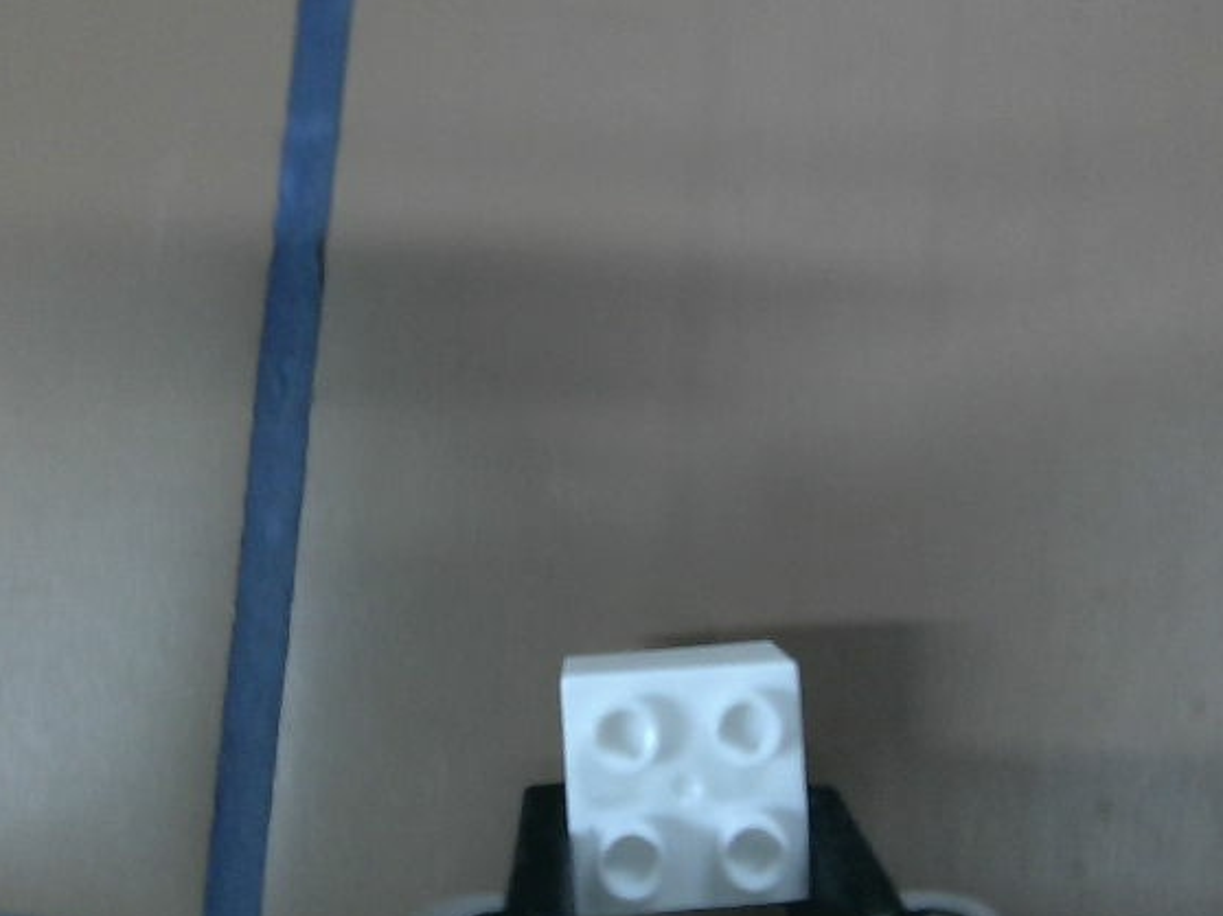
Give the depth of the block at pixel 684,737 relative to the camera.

14.0cm

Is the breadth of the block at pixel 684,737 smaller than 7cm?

Yes

